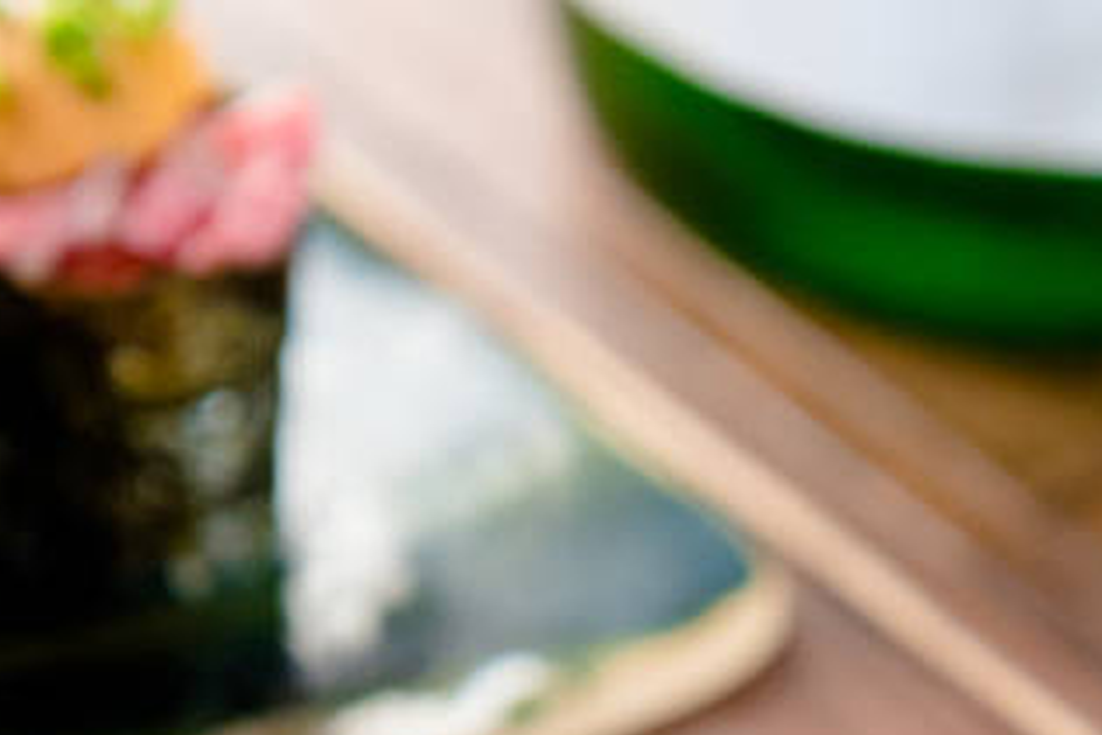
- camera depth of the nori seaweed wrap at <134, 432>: 41 centimeters
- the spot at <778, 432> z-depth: 46 centimeters
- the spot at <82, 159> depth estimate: 40 centimeters
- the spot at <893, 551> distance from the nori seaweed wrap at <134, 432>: 7 centimeters
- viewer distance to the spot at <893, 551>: 44 centimeters
